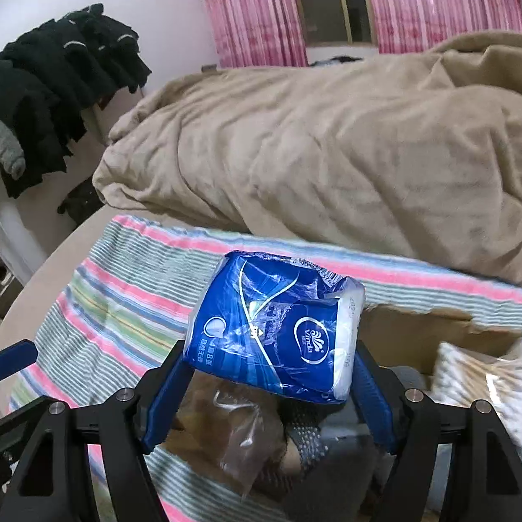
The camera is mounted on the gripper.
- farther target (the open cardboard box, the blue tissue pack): open cardboard box
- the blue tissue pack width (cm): 7.0
